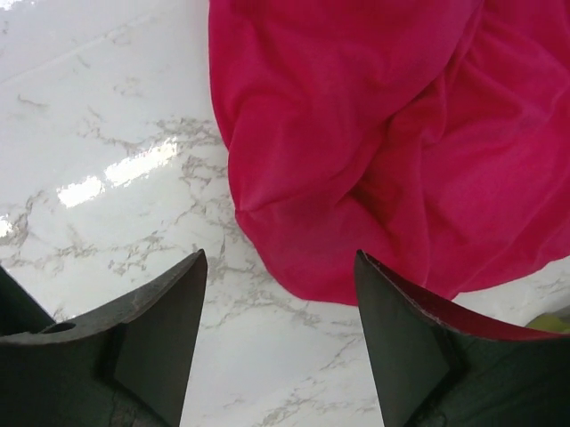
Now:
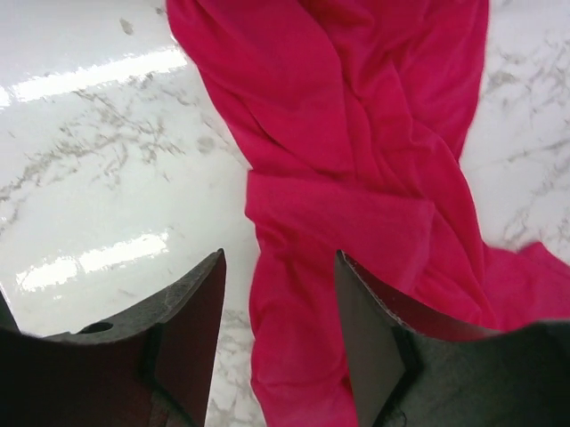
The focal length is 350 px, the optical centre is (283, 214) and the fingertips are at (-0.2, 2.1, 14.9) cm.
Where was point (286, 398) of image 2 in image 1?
[278, 223]
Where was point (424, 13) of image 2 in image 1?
out of view
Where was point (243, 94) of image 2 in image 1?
out of view
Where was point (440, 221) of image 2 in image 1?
out of view
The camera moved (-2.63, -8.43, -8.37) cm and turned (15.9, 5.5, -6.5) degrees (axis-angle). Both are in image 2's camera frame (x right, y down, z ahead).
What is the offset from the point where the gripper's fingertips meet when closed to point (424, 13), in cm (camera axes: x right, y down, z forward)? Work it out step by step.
Same point in image 1: out of view, so can't triangulate
Estimated depth ≈ 25.2 cm
Right of the camera ≈ 10.3 cm
Down from the camera ≈ -14.7 cm
Offset = (right, down, depth) − fingertips = (10.3, -14.7, 25.2) − (-0.2, 2.1, 14.9) = (10.5, -16.8, 10.3) cm
Would the fingertips close on that exact spot? no
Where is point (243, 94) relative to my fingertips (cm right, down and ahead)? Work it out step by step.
Same point in image 1: out of view, so can't triangulate
Estimated depth ≈ 24.3 cm
Right of the camera = (x − centre x) × depth ÷ focal length = (243 − 283) × 24.3 ÷ 350 = -2.8 cm
Down from the camera = (y − centre y) × depth ÷ focal length = (94 − 214) × 24.3 ÷ 350 = -8.3 cm
Offset = (right, down, depth) − fingertips = (-2.8, -8.3, 24.3) − (-0.2, 2.1, 14.9) = (-2.6, -10.4, 9.4) cm
Would the fingertips close on that exact spot? no
